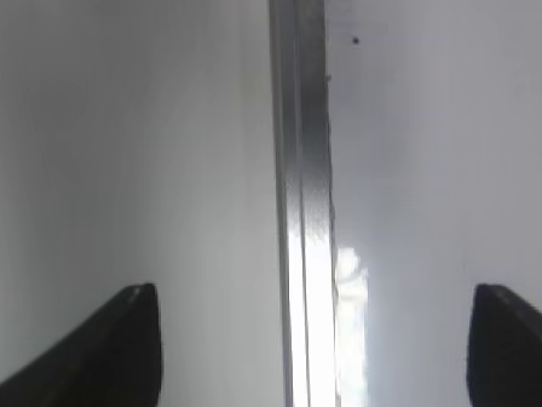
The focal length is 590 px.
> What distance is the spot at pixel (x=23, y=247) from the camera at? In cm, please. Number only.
22.5
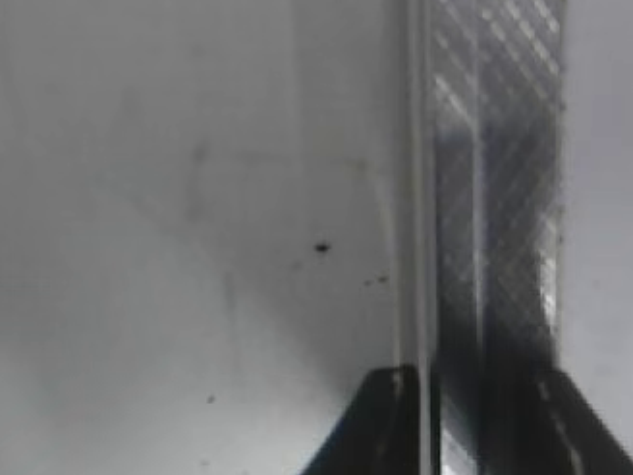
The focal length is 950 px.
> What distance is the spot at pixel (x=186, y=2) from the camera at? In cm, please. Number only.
10.0
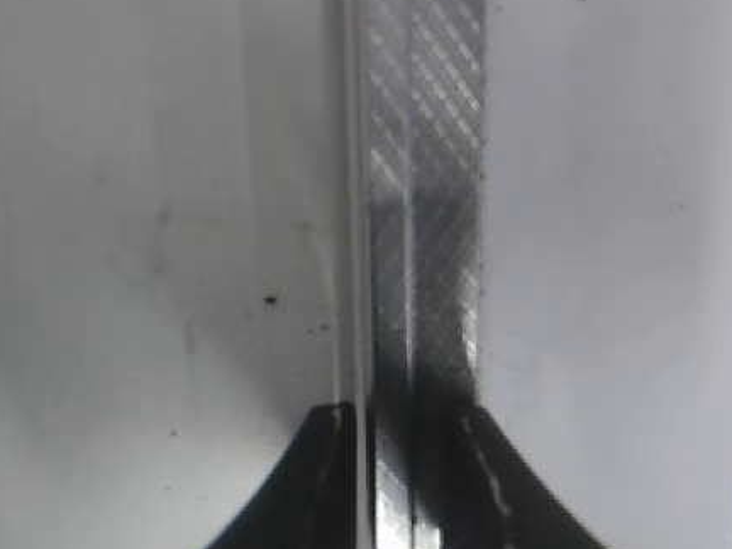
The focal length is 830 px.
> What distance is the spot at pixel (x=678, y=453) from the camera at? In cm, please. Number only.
12.7
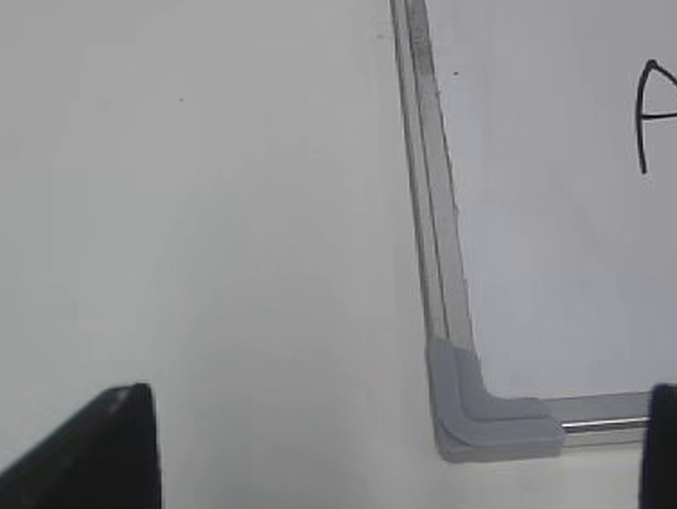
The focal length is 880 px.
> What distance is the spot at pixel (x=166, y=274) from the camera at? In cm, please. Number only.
41.9
